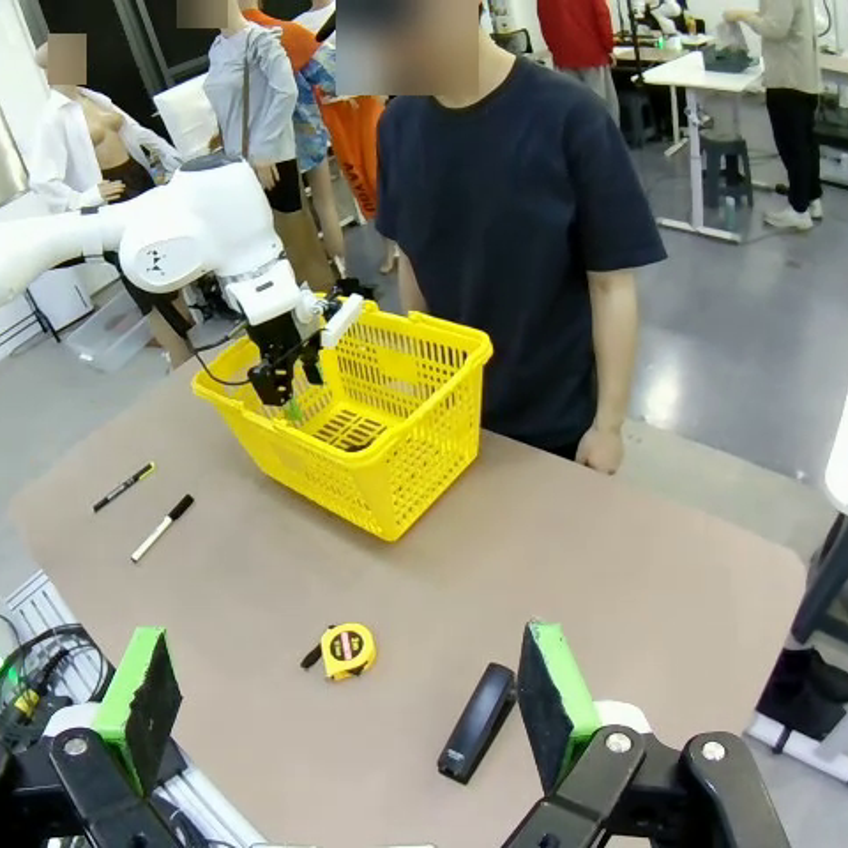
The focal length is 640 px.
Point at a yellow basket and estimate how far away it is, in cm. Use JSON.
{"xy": [382, 469], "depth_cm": 69.5}
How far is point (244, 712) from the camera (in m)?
0.67
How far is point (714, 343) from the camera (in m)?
2.29
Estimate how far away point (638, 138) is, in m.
4.12
